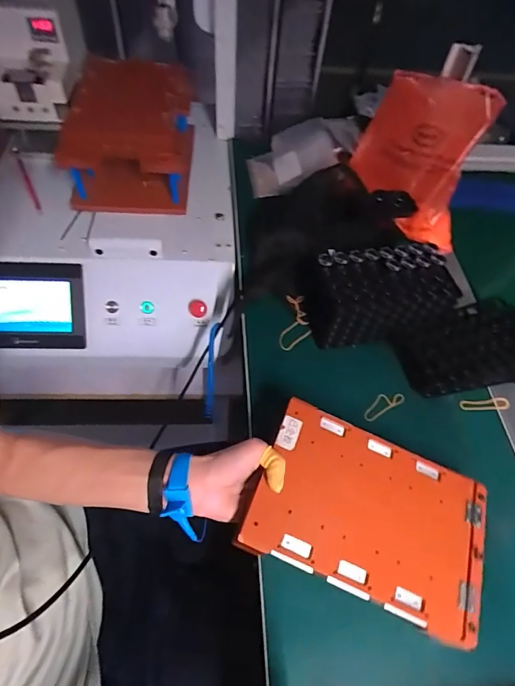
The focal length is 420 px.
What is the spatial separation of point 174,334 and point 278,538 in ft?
1.372

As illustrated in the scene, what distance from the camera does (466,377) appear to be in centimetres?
59.4

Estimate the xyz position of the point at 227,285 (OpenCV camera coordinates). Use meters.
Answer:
(-0.051, -0.098, 0.722)

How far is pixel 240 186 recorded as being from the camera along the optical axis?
82.2 cm

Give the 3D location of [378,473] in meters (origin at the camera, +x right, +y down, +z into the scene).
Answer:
(0.136, 0.146, 0.472)

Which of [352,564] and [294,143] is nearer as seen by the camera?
[352,564]

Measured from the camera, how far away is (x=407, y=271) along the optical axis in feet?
1.924

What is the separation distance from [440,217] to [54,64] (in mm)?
685

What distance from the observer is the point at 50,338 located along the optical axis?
0.709 metres

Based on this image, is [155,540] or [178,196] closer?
[155,540]

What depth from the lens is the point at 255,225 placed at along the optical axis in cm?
73.4

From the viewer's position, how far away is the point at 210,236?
75.2cm

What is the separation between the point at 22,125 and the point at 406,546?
2.824 feet

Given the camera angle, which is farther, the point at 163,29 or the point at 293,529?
the point at 163,29

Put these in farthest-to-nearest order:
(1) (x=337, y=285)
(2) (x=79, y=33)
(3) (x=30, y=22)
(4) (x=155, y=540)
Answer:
1. (2) (x=79, y=33)
2. (3) (x=30, y=22)
3. (1) (x=337, y=285)
4. (4) (x=155, y=540)

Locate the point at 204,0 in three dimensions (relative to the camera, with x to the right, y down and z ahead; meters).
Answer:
(-0.091, -0.591, 0.728)

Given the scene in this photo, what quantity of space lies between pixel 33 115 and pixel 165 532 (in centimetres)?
69.9

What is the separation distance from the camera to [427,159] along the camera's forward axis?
681 millimetres

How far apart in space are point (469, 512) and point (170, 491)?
327 millimetres

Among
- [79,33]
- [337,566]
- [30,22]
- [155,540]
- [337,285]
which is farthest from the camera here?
[79,33]

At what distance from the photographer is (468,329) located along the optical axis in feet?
1.977

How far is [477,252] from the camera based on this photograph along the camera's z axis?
0.901 m

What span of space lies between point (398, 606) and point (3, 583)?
378mm
